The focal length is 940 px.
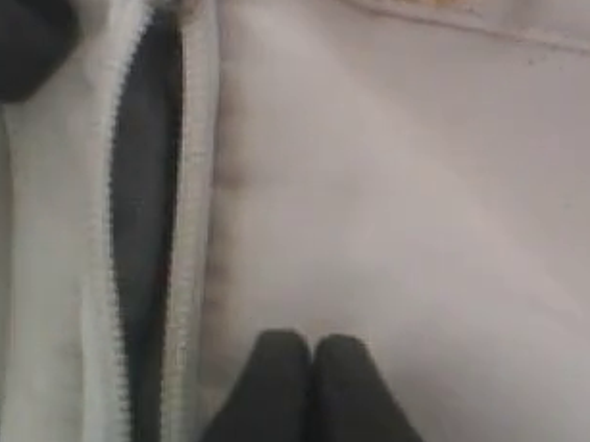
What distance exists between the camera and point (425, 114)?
6.42 inches

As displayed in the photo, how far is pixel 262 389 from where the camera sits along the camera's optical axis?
0.330 ft

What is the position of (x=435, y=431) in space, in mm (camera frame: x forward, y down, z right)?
(148, 32, 22)

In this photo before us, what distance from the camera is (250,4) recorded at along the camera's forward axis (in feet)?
0.520

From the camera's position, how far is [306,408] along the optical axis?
0.324 feet

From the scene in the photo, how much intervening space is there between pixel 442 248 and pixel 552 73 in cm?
3.9

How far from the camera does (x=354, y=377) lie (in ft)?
0.341

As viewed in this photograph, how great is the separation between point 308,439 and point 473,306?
0.060m

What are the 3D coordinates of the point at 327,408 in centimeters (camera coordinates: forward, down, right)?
(9.8, 1.9, 0.3)

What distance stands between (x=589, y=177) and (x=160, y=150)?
7.3 centimetres

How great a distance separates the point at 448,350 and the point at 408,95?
4.5cm

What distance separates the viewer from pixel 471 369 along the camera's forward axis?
0.149 metres

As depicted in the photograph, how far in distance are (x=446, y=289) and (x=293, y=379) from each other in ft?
0.180

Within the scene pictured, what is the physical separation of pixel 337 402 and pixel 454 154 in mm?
74

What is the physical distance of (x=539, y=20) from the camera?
163 mm

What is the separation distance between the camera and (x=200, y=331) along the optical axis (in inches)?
5.87

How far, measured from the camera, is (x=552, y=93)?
165 millimetres

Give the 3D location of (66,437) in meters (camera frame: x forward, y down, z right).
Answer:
(0.147, 0.032, -0.034)
